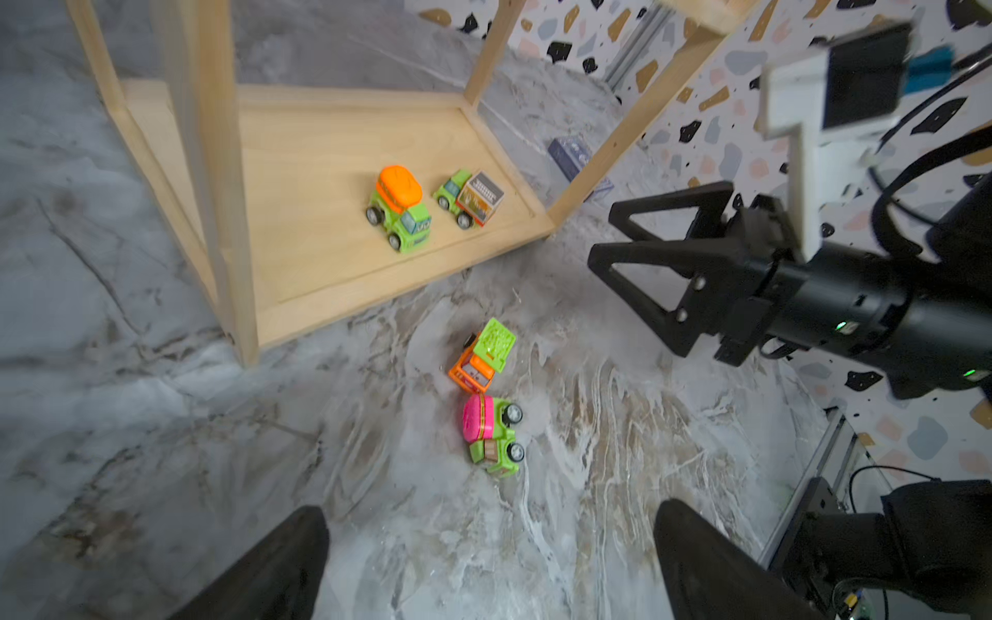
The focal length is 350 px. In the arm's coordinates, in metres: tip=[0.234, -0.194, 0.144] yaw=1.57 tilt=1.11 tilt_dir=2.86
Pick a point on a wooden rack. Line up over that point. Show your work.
Wooden rack: pixel (260, 162)
Going straight down, the gripper lands at: (372, 539)
Gap right in the picture: about -0.118 m
Gap up in the picture: about 0.203 m
Picture right, in the arm's axes = (cos(yaw), sin(yaw)) = (cos(1.57), sin(1.57)) = (0.001, 1.000)
Picture up, in the arm's axes = (-sin(yaw), cos(yaw)) = (-1.000, 0.001)
Move = gap right * picture right + gap up * picture up = -0.118 * (0.001, 1.000) + 0.203 * (-1.000, 0.001) = (-0.203, -0.118) m
New position = tip + move = (0.234, -0.194) + (-0.203, -0.118) = (0.031, -0.312) m
Distance to move = sqrt((-0.203)^2 + (-0.118)^2) = 0.235 m
Lined up before the move (within 0.02 m)? 0.235 >= 0.02, so no
